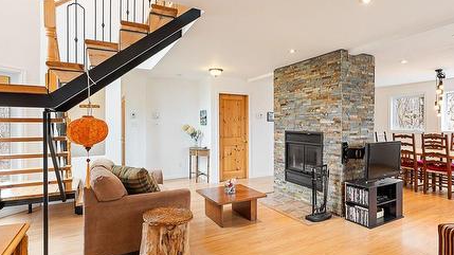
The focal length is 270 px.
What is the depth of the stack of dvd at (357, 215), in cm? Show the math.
Edges: (345, 211), (368, 218)
Physical size ≈ 33.1 cm
Size in the image = √((368 - 345)² + (218 - 211)²) = 24 px
Depth = focal length · physical size / size in the image = 270 · 33.1 / 24 = 372.4 cm
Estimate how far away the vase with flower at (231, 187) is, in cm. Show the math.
Edges: (230, 178), (230, 194)
Physical size ≈ 23.0 cm
Size in the image = 194 - 178 = 16 px
Depth = focal length · physical size / size in the image = 270 · 23.0 / 16 = 388.1 cm
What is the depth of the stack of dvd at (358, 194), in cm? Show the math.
Edges: (344, 192), (368, 198)
Physical size ≈ 33.4 cm
Size in the image = √((368 - 344)² + (198 - 192)²) = 25 px
Depth = focal length · physical size / size in the image = 270 · 33.4 / 25 = 360.7 cm
